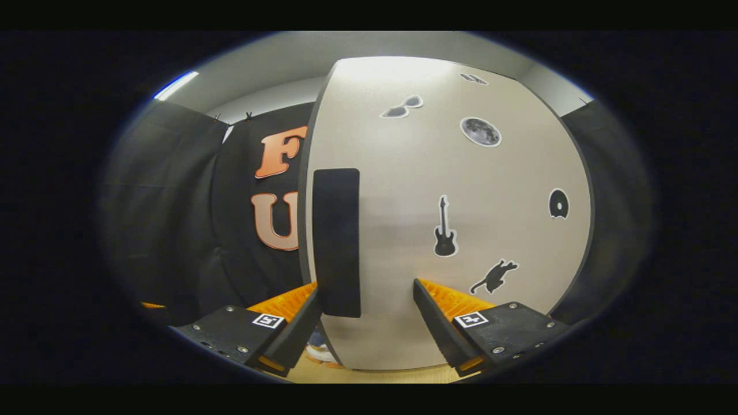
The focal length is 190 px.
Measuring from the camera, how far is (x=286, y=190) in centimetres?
80.6

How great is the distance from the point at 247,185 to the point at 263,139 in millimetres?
299

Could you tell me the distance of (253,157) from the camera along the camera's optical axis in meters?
0.807

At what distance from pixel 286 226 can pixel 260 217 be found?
6.23 inches

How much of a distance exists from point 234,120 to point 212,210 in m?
0.658

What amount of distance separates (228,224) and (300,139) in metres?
0.640

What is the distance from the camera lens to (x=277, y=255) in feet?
2.663

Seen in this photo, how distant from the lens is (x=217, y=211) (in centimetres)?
73.4

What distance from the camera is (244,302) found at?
0.659m

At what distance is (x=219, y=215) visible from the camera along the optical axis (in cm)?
74.0

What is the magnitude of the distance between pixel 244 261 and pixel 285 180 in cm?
54.2

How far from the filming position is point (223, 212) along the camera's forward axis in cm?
75.3

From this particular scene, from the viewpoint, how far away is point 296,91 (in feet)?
3.165

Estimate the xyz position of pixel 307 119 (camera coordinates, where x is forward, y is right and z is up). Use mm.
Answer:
(860, -348, 586)

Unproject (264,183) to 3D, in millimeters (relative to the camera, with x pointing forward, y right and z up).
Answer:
(805, -533, 167)

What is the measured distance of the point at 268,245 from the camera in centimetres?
79.6

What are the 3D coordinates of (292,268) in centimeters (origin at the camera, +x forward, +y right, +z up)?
(81.4, -38.8, -32.0)

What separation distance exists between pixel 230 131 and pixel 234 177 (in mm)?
369
